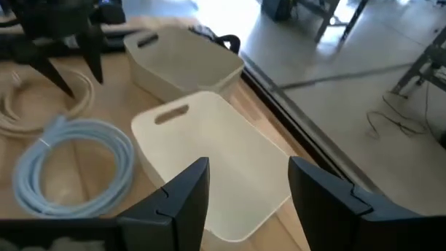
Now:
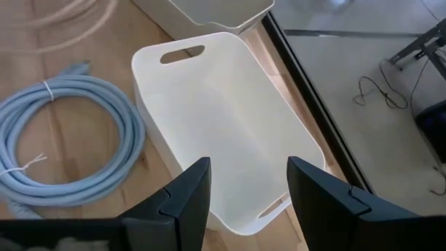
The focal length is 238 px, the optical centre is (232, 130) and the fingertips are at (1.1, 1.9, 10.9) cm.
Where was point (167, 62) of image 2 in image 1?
[160, 122]
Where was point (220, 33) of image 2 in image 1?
[200, 92]
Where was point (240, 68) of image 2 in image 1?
[222, 116]
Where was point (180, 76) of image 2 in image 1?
[173, 132]
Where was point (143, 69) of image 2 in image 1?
[142, 130]
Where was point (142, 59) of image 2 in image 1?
[139, 123]
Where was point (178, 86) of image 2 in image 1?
[173, 140]
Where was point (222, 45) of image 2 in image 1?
[203, 101]
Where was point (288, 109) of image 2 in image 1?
[270, 144]
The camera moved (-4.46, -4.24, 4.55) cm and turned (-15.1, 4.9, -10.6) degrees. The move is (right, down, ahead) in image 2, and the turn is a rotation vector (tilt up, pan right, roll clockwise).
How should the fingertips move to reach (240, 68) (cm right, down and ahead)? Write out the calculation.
Match in image 1: (222, 116)
Lens distortion: small
Without the rotation = (222, 116) rotated by (15.1, -4.9, 10.6) degrees = (209, 47)
Shift in x = 209 − 240 = -31 px
Pixels from centre = 209 − 232 = -23 px
Depth = (focal length × move right − pixels from centre × move ahead) / shift = (238 × (-4.46) − (-23) × 4.55) / (-31) = (-1061.48 − (-104.65)) / (-31) = -956.83 / (-31) = 30.9 cm
Right of the camera = (x − centre x) × depth / focal length = (240 − 232) × 30.9 / 238 = 1.0 cm
Down from the camera = (y − centre y) × depth / focal length = (68 − 130) × 30.9 / 238 = -8.0 cm
From the fingertips = (right, down, depth) − fingertips = (1.0, -8.0, 30.9) − (1.1, 1.9, 10.9) = (-0.1, -9.9, 20.0) cm
Between the fingers? no
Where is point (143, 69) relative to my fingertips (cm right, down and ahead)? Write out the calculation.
Match in image 1: (142, 130)
Lens distortion: small
Without the rotation = (142, 130) rotated by (15.1, -4.9, 10.6) degrees = (121, 44)
Shift in y = 44 − 69 = -25 px
Pixels from centre = 44 − 130 = -86 px
Depth = (focal length × move down − pixels from centre × move ahead) / shift = (238 × (-4.24) − (-86) × 4.55) / (-25) = (-1009.12 − (-391.3)) / (-25) = -617.82 / (-25) = 24.7 cm
Right of the camera = (x − centre x) × depth / focal length = (143 − 232) × 24.7 / 238 = -9.2 cm
Down from the camera = (y − centre y) × depth / focal length = (69 − 130) × 24.7 / 238 = -6.3 cm
From the fingertips = (right, down, depth) − fingertips = (-9.2, -6.3, 24.7) − (1.1, 1.9, 10.9) = (-10.3, -8.2, 13.8) cm
Between the fingers? no
